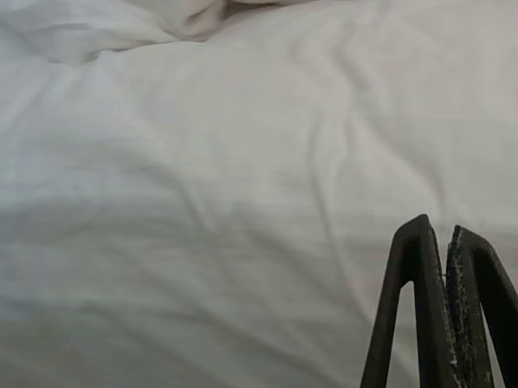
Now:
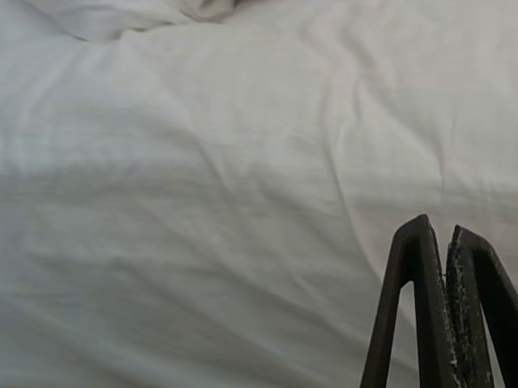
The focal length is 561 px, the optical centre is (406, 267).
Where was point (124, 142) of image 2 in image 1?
[95, 177]
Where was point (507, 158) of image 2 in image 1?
[514, 196]
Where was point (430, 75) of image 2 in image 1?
[430, 101]
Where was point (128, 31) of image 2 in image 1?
[105, 52]
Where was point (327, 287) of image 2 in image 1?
[318, 333]
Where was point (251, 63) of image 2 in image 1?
[235, 88]
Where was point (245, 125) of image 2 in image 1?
[227, 158]
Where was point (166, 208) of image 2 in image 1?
[142, 248]
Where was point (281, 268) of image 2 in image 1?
[268, 313]
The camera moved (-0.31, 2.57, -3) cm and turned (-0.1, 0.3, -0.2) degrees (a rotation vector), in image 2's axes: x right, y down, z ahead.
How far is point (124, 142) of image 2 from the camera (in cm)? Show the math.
Match in image 1: (95, 177)
Lens distortion: small
Without the rotation = (95, 177) rotated by (0.1, -0.3, 0.2) degrees = (91, 175)
Parallax in x = 91 − 124 = -33 px
Pixels from centre = 91 − 406 = -315 px
Depth = (focal length × move right − pixels from centre × move ahead) ÷ parallax = (561 × (-0.31) − (-315) × (-3)) ÷ (-33) = (-173.91 − 945) ÷ (-33) = -1118.91 ÷ (-33) = 33.9 cm
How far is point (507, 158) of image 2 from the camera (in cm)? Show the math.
Match in image 1: (514, 196)
Lens distortion: small
Without the rotation = (514, 196) rotated by (0.1, -0.3, 0.2) degrees = (511, 195)
Parallax in y = 195 − 158 = 37 px
Pixels from centre = 195 − 267 = -72 px
Depth = (focal length × move down − pixels from centre × move ahead) ÷ parallax = (561 × 2.57 − (-72) × (-3)) ÷ 37 = (1441.77 − 216) ÷ 37 = 1225.77 ÷ 37 = 33.1 cm
